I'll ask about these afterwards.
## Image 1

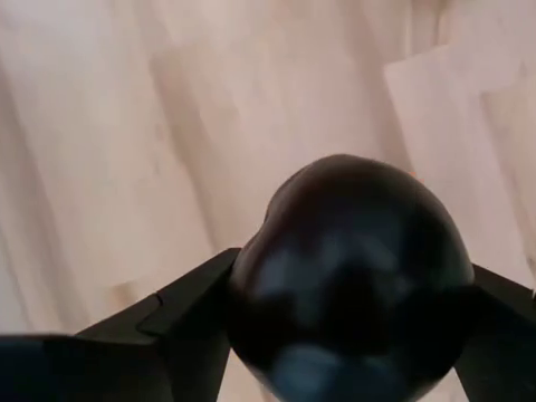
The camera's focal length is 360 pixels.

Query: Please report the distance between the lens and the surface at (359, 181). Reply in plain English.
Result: I'd estimate 3.0 inches.
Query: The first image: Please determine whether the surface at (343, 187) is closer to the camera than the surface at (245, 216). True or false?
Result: true
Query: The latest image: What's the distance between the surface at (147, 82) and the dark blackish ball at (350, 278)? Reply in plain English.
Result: It's about 8.9 inches.
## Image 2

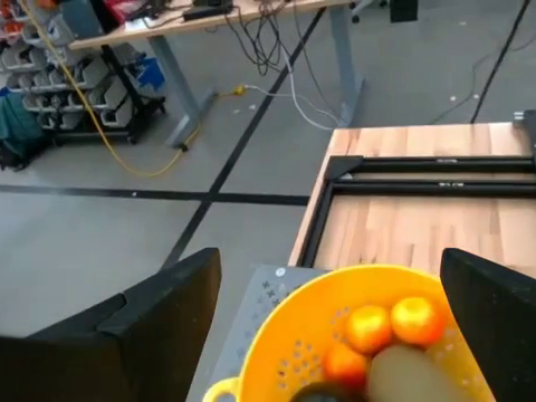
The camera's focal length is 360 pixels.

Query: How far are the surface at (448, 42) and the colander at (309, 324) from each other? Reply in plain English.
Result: Close to 117.2 inches.
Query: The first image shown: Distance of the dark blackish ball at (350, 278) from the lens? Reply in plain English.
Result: 2.7 inches, roughly.
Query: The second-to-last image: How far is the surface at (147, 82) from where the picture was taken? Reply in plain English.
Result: Estimated at 9.9 inches.
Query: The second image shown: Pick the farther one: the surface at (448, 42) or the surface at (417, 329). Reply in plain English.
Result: Farther: the surface at (448, 42)
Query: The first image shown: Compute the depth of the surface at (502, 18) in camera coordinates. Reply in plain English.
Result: Approximately 7.5 inches.
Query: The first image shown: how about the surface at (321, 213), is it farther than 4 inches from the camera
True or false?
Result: false
